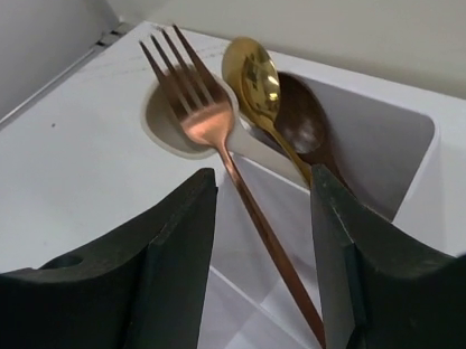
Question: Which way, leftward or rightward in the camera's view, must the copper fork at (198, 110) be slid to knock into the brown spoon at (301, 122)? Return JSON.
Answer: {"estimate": "rightward"}

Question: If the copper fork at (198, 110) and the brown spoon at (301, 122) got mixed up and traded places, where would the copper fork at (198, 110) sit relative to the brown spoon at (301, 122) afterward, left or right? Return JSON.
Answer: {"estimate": "right"}

